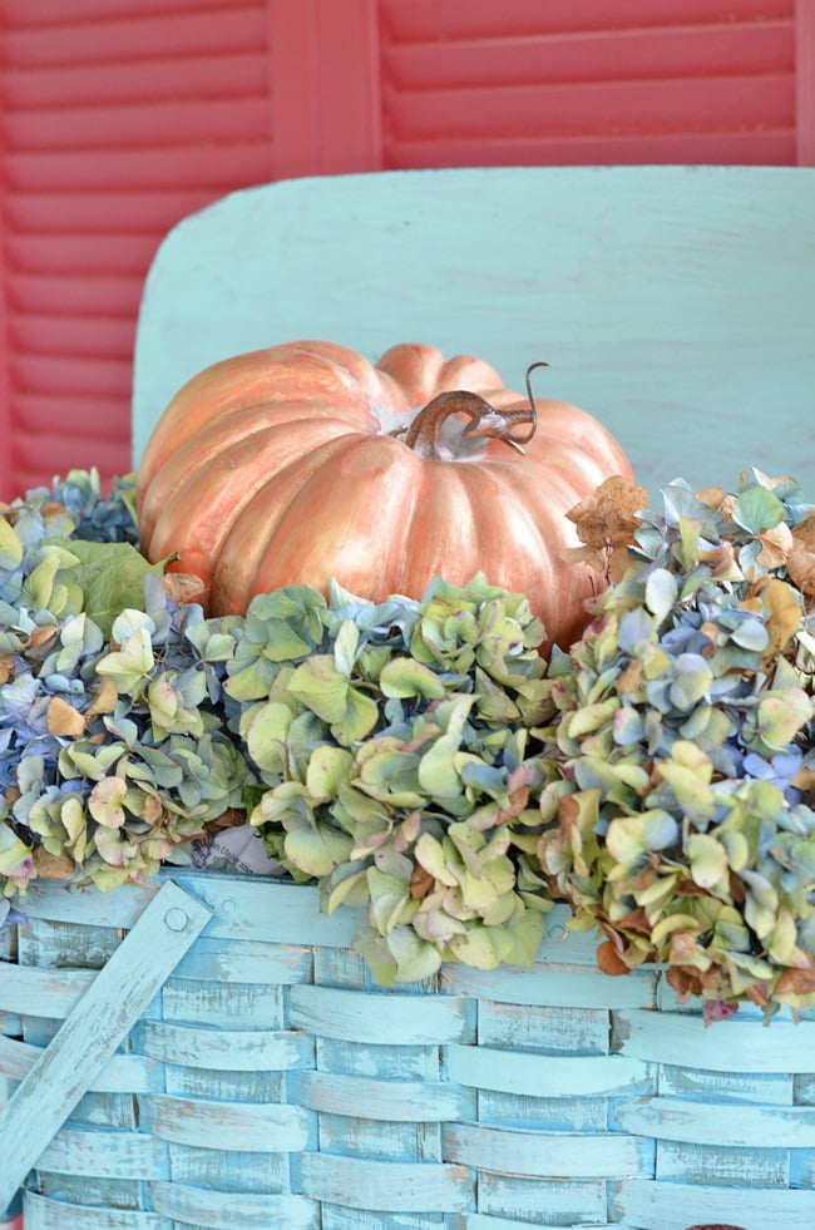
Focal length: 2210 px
the pumpkin @ [371, 480] longest visible dimension = 9.0 inches
the green leaf @ [108, 577] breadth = 2.0 inches
line length the pumpkin stem @ [477, 424] to the pumpkin @ [371, 480] = 2.9 inches
depth at the pumpkin @ [371, 480] = 39.2 inches
